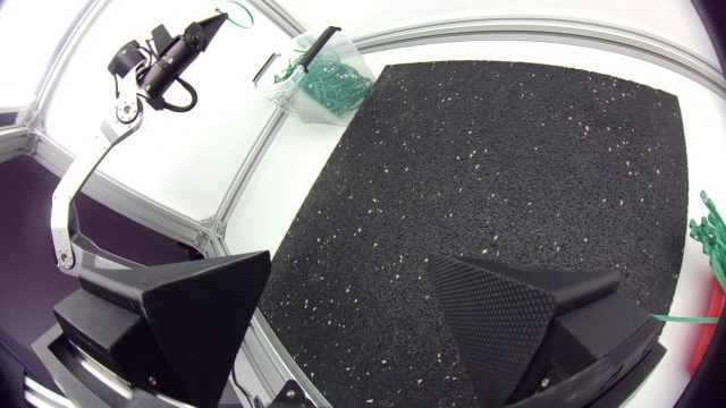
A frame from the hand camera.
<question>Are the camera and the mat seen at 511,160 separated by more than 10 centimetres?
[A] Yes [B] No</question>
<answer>[A] Yes</answer>
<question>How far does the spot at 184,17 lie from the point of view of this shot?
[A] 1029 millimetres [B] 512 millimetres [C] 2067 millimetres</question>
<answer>[B] 512 millimetres</answer>
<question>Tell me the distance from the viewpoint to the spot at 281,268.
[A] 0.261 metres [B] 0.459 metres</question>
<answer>[B] 0.459 metres</answer>
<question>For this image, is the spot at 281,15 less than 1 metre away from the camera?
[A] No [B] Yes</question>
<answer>[B] Yes</answer>
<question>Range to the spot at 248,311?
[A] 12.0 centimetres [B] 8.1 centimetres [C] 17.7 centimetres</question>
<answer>[B] 8.1 centimetres</answer>
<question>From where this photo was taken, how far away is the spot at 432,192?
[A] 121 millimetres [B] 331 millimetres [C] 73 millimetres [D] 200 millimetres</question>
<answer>[B] 331 millimetres</answer>
